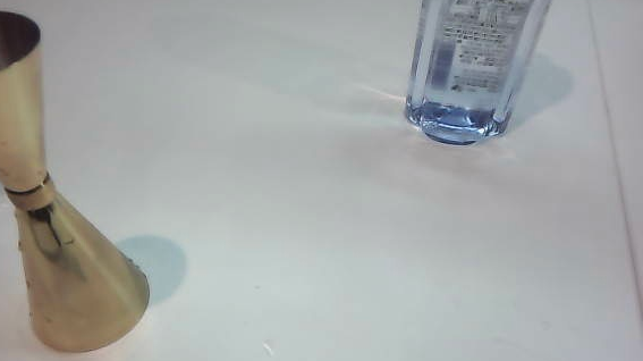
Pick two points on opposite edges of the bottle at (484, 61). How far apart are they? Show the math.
True size ≈ 5.7 cm
Edge pixels: (415, 50), (524, 68)
Apparent size = √((524 - 415)² + (68 - 50)²) = 110 px
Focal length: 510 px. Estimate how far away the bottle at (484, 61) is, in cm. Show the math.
Depth = focal length × true size / apparent size = 510 × 5.7 / 110 = 26.4 cm
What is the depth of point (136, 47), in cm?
38.5
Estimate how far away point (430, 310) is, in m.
0.230
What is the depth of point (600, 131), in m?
0.310
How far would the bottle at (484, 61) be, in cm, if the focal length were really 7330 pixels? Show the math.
Depth = focal length × true size / apparent size = 7330 × 5.7 / 110 = 379.8 cm
